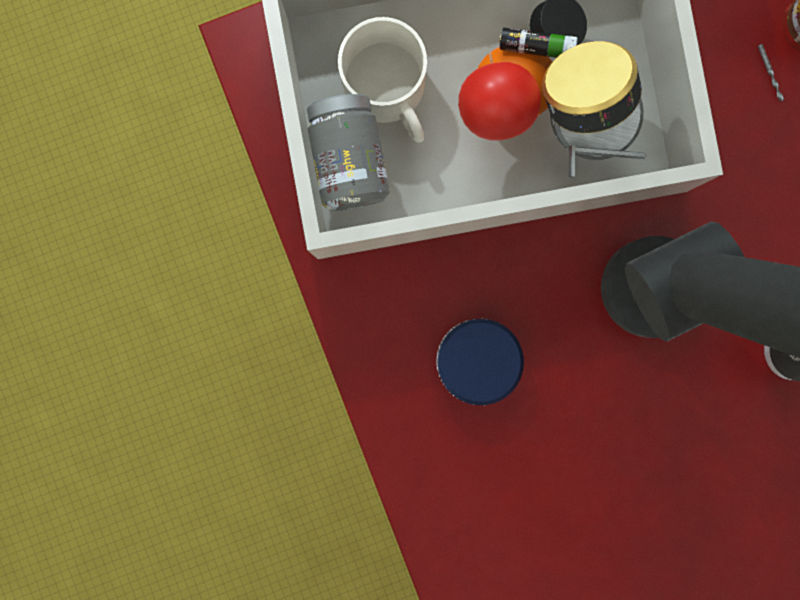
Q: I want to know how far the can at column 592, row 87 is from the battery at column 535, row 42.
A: ~0.084 m
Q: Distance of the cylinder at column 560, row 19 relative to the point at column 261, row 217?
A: Looks like 1.062 m.
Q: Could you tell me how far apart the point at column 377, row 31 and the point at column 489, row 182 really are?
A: My estimate is 0.186 m.
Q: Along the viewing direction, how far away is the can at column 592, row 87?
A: The depth is 0.916 m.
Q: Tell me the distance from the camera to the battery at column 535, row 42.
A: Depth: 0.965 m.
